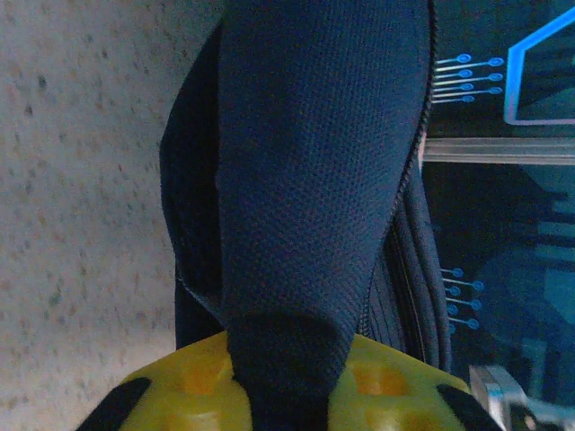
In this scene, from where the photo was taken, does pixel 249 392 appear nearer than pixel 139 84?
Yes

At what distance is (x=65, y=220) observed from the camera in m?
0.14

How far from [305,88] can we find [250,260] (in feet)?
0.11

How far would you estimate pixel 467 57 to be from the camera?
476 millimetres

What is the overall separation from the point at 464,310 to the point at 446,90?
0.41m

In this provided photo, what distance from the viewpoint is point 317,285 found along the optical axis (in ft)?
0.21

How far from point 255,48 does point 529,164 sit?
0.77 meters

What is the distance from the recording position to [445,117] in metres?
0.65

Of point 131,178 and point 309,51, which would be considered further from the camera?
point 131,178

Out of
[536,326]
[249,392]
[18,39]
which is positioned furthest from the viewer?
[536,326]

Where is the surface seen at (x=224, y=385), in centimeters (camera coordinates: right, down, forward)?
(-1.2, 3.1, 6.3)

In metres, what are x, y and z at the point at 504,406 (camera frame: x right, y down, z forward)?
(0.141, 0.124, 0.225)

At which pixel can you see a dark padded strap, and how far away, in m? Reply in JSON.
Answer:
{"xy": [305, 180], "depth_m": 0.065}

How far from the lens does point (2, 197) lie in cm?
12.1

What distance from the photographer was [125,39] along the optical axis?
0.504 feet

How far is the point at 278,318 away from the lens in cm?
6.4

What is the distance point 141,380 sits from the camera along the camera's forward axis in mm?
63
